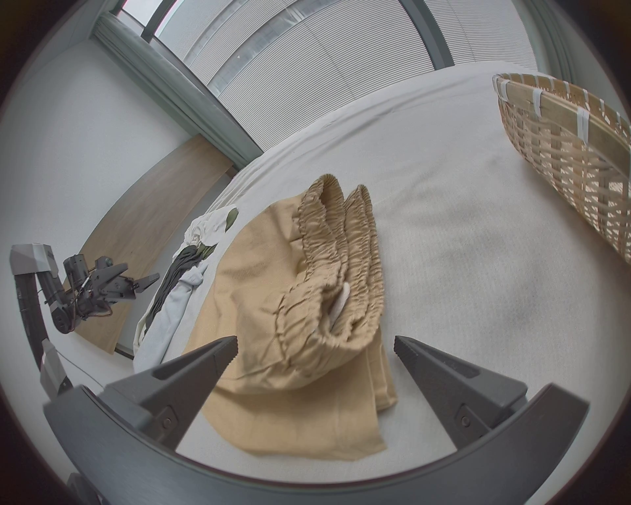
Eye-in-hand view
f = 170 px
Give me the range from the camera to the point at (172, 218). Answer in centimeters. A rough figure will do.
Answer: About 82 cm.
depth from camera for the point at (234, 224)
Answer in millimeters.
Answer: Estimated at 445 mm.
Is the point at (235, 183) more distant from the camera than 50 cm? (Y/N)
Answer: Y
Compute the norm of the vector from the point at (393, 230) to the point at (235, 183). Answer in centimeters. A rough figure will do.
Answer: About 103 cm, straight-line.
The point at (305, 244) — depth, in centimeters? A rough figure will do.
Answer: That's 13 cm.
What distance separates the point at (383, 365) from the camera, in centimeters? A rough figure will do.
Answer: Depth: 8 cm.
